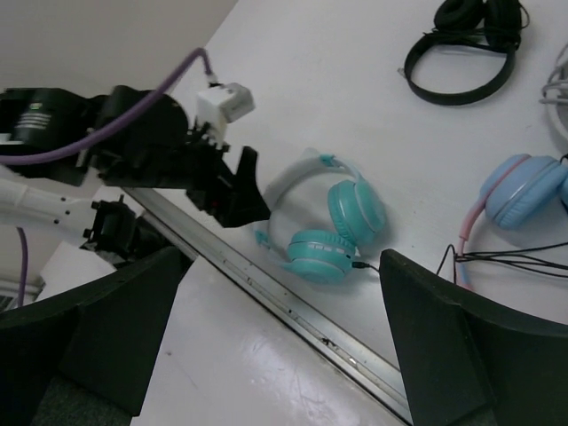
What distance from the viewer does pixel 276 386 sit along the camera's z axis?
1.478ft

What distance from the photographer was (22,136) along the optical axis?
290 millimetres

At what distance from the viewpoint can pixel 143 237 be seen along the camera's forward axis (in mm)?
601

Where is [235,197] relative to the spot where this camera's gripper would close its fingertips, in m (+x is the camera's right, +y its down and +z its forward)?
(-0.060, -0.034, 0.257)

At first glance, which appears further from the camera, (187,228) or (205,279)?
(187,228)

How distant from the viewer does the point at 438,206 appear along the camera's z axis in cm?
44.8

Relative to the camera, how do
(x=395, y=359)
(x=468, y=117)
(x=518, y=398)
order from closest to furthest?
1. (x=518, y=398)
2. (x=395, y=359)
3. (x=468, y=117)

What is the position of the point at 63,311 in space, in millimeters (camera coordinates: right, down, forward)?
(-52, 23, 78)

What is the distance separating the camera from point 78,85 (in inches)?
27.88

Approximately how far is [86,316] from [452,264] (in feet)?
1.35

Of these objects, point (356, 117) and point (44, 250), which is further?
point (44, 250)

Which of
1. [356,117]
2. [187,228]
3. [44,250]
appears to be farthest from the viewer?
[44,250]

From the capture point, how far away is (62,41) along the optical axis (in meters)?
0.66

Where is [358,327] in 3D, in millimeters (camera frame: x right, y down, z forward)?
(83, 146, 434)

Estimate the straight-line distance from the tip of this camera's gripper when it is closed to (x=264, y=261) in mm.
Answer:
396

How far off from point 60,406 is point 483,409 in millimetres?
90

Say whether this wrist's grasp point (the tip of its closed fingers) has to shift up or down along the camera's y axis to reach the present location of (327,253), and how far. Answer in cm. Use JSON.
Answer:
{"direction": "down", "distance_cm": 3.2}

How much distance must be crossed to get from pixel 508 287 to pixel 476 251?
0.05 m

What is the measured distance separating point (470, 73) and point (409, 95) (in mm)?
88

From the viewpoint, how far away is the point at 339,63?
63.0 centimetres

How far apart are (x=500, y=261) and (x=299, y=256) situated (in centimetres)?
22.6

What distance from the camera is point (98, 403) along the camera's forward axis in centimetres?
8.8

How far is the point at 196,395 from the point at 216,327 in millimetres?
97

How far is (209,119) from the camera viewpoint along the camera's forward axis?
0.38 meters

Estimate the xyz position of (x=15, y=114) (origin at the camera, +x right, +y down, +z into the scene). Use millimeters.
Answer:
(-241, -84, 300)

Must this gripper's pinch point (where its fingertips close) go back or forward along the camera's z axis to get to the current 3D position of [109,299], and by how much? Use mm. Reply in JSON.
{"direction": "back", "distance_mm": 57}

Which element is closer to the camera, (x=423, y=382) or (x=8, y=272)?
(x=423, y=382)
